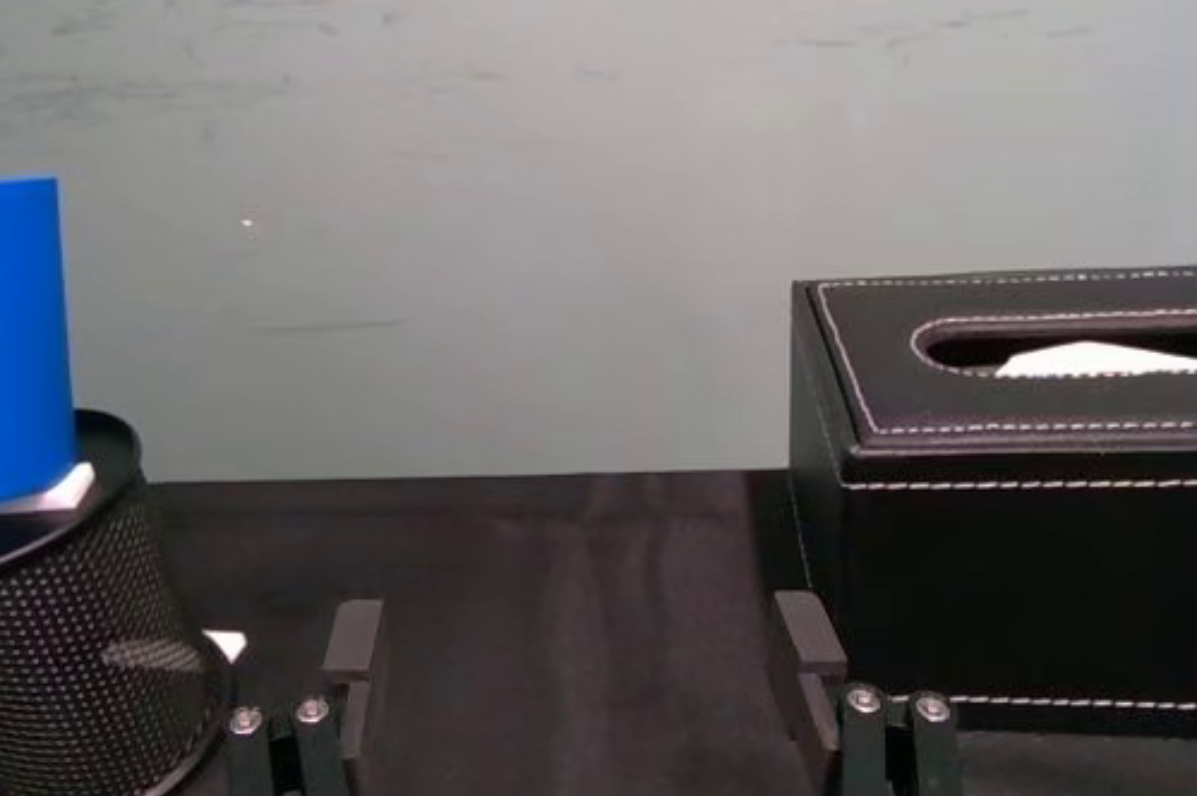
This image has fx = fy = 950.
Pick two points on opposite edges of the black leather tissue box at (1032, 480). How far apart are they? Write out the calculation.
Real size: about 15.2 cm
Opposite edges: (1032, 272), (1032, 727)
Apparent size = 727 - 272 = 455 px
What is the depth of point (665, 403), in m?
0.741
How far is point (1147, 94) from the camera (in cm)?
61.8
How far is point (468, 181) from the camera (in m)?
0.684
